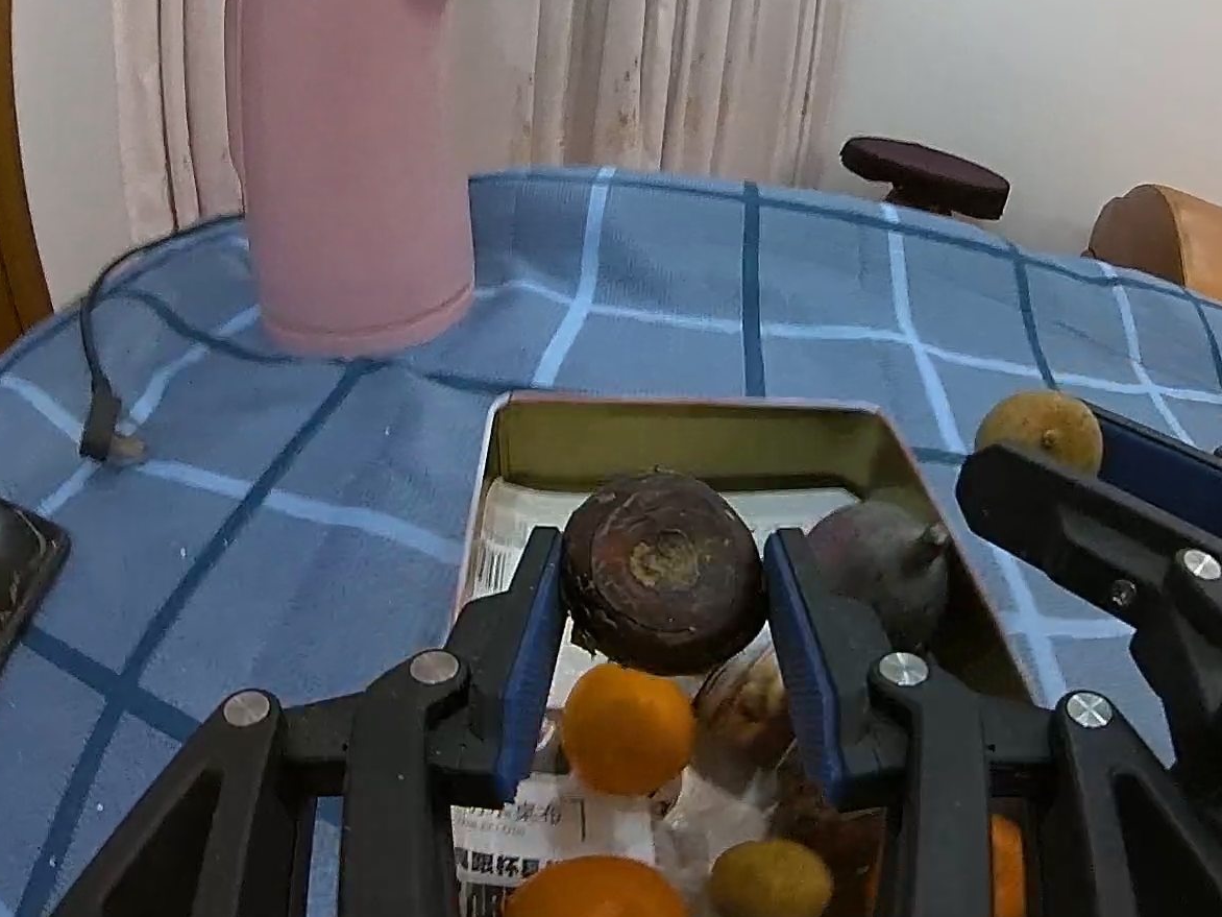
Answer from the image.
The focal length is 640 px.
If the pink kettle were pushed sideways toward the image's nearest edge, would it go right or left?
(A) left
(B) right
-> A
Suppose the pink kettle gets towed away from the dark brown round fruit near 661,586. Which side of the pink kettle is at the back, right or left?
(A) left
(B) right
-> B
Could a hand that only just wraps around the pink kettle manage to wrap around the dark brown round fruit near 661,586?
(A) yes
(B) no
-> A
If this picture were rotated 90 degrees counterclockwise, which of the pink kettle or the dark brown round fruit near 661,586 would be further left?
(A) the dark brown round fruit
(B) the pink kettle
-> B
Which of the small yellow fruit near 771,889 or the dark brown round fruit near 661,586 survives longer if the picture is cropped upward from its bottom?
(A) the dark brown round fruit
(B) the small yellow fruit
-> A
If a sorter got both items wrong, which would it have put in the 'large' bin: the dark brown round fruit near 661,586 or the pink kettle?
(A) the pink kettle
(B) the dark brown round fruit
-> B
